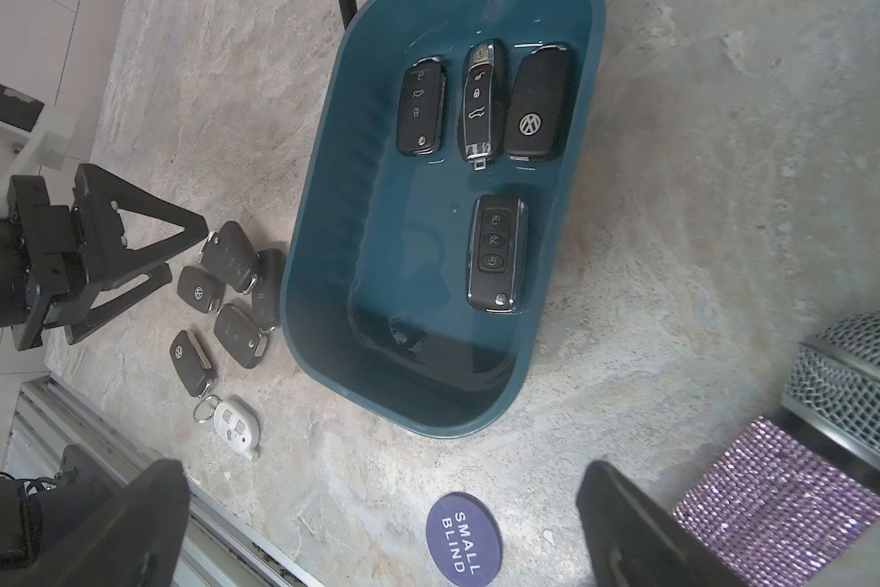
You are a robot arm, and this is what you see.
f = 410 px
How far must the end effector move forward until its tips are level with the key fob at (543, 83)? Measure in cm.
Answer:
Approximately 20.2 cm.
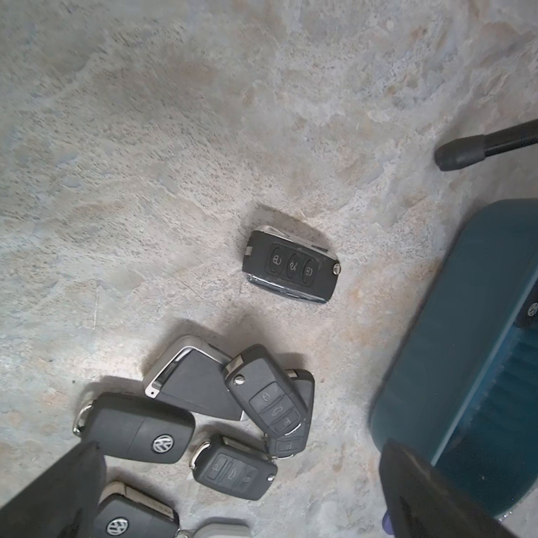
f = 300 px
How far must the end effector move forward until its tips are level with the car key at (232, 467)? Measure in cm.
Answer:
Approximately 6.8 cm.
